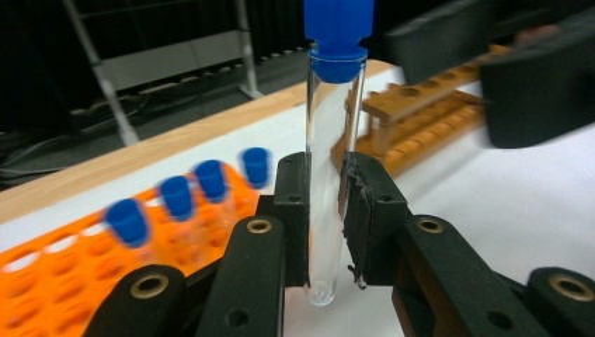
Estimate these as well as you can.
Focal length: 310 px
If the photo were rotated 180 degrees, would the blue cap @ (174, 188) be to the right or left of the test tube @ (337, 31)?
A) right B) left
A
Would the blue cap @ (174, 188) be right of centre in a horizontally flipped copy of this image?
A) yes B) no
A
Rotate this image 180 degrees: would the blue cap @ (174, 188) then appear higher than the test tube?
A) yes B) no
A
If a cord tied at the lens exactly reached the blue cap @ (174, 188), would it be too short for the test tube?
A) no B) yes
A
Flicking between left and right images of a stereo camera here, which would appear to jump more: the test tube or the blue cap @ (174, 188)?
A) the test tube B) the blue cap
A
